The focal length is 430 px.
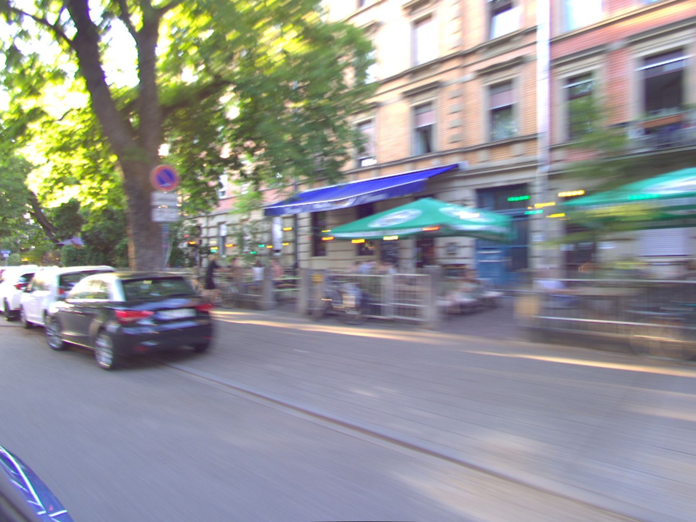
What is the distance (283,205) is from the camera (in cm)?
1999

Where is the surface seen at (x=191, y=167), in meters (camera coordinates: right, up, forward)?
(-5.78, 3.36, 16.30)

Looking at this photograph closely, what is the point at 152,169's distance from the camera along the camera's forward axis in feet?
35.2

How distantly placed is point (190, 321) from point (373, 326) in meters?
3.90

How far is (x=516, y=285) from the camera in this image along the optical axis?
14.8m

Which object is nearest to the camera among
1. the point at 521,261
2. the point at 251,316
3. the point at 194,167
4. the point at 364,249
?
the point at 251,316

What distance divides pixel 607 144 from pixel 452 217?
3817 millimetres

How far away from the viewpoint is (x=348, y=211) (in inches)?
774

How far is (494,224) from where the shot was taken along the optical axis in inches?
407

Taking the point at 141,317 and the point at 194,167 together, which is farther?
the point at 194,167

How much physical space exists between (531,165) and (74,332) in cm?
1310

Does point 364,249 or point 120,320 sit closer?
point 120,320

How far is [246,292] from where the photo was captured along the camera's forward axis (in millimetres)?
13534

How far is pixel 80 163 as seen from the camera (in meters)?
14.9

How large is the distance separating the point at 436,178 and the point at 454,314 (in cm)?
767

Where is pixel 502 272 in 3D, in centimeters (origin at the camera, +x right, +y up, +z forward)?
(545, -41, 1510)

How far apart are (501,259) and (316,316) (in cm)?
768

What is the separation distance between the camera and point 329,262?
2077 cm

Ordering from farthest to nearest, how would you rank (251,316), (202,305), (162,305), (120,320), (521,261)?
(521,261), (251,316), (202,305), (162,305), (120,320)

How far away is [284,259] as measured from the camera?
905 inches

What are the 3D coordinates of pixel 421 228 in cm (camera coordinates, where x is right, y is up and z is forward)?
(158, 67, 922)

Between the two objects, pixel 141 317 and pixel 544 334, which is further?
pixel 544 334

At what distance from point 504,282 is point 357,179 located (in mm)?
7878
